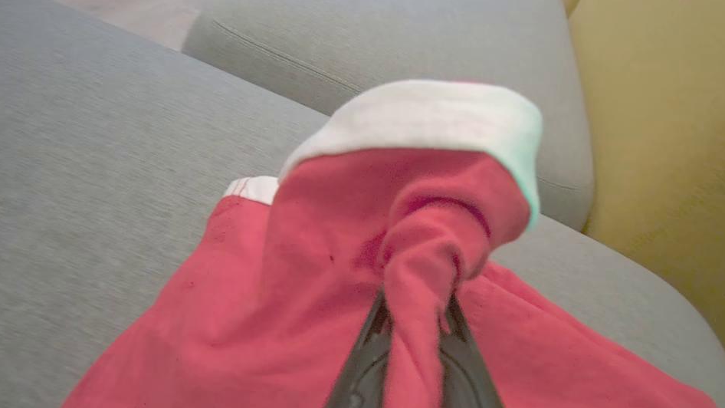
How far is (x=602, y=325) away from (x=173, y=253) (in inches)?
11.45

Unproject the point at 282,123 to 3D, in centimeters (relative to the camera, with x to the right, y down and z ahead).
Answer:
(-6.1, -6.2, 31.8)

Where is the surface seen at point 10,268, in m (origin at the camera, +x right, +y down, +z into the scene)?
(-0.149, 0.028, 0.171)

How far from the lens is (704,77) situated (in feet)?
1.29

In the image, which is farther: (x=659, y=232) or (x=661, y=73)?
(x=661, y=73)

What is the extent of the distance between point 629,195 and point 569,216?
7.4cm

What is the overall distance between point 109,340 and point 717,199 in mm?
506

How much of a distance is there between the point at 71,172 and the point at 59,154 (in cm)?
1.6

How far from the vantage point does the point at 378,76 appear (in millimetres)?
470

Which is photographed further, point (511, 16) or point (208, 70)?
point (511, 16)

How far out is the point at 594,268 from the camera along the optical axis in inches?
12.09

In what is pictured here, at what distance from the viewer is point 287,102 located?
34.8cm

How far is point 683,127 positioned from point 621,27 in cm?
39.9

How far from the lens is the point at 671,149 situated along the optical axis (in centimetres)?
39.4

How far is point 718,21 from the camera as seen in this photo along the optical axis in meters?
0.42

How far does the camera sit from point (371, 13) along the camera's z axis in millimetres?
557

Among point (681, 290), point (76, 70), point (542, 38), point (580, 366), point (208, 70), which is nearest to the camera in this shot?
point (580, 366)

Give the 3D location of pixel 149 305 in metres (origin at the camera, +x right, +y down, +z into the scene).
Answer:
(-0.095, 0.046, 0.176)

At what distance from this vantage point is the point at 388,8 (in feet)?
1.94

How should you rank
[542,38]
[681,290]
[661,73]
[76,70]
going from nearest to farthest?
[76,70] → [681,290] → [661,73] → [542,38]

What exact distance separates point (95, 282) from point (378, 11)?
1.690ft

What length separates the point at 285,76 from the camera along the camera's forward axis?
46.2cm

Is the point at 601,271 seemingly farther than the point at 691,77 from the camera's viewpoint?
No
